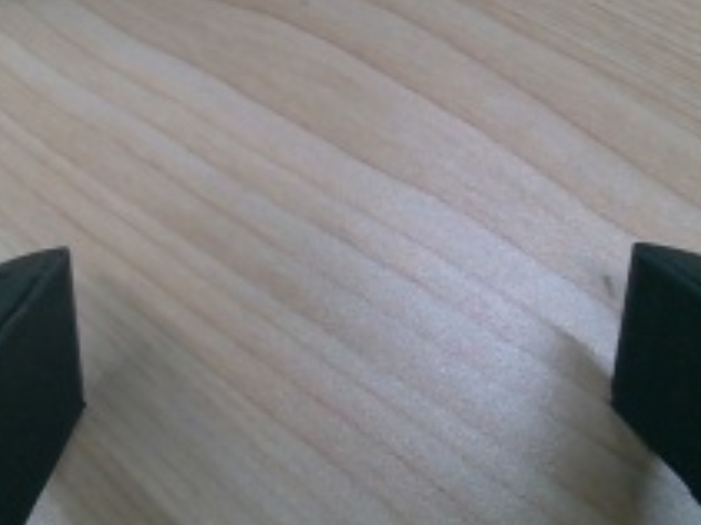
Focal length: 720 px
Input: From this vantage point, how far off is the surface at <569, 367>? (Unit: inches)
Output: 4.3
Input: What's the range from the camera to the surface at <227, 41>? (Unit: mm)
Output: 133
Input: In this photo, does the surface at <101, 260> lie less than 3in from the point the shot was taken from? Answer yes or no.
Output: no
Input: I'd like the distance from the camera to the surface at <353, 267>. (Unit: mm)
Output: 113
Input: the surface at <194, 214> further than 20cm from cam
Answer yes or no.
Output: no
